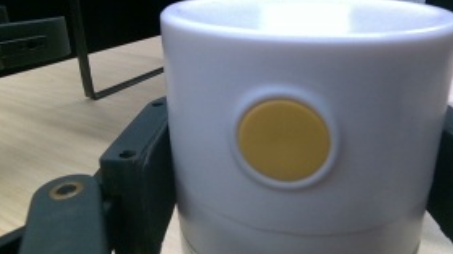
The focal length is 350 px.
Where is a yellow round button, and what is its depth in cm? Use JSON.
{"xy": [283, 138], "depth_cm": 6.0}
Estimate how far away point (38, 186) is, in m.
0.251
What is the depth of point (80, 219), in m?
0.059
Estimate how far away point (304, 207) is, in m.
0.064
